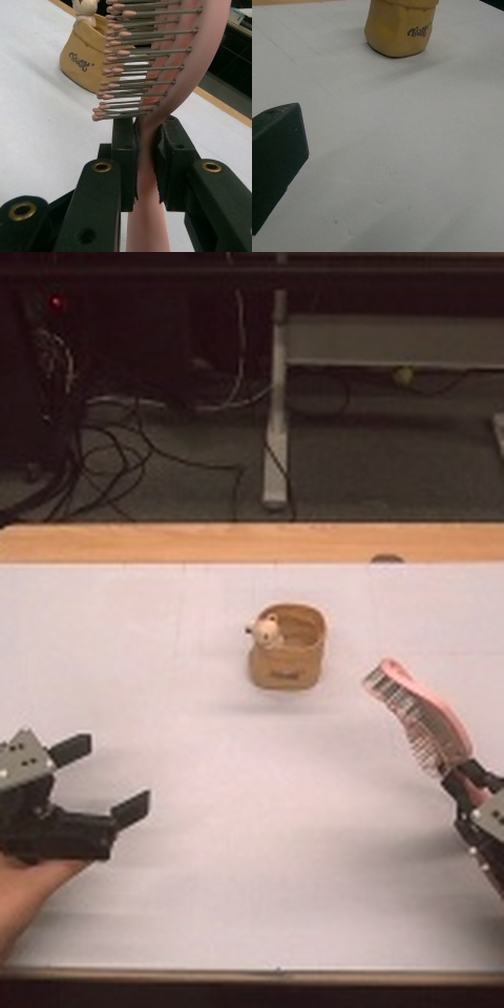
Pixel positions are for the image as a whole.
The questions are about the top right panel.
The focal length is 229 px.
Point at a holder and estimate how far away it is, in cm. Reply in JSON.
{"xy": [399, 26], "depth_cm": 25.2}
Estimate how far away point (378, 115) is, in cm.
19.8
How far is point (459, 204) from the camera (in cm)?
15.1
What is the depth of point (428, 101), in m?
0.228
